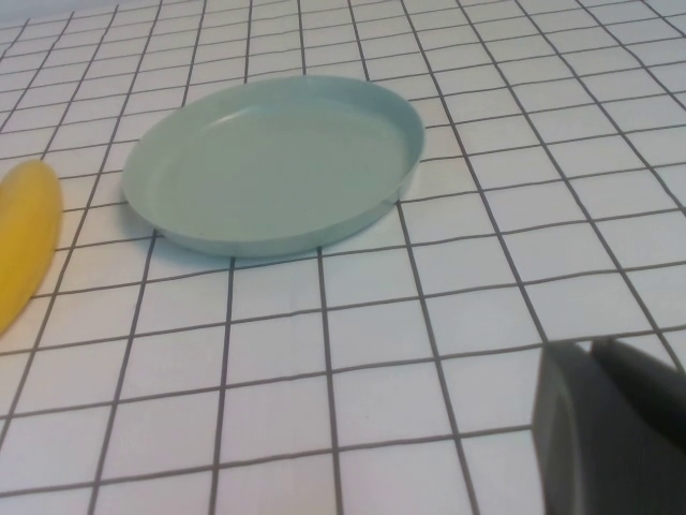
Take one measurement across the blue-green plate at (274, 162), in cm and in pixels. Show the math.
True span: about 18.3 cm
Opposite edges: (125, 197), (423, 138)
Span in the image = sqrt((423 - 125)^2 + (197 - 138)^2) = 304 px
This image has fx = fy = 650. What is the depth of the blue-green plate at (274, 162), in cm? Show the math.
Distance from the camera = focal length * true span / span in the image = 650 * 18.3 / 304 = 39.1 cm
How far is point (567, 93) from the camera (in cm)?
45.5
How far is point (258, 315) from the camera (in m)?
0.327
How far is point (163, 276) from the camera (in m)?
0.359
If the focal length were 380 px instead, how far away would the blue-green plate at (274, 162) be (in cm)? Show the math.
Distance from the camera = focal length * true span / span in the image = 380 * 18.3 / 304 = 22.9 cm
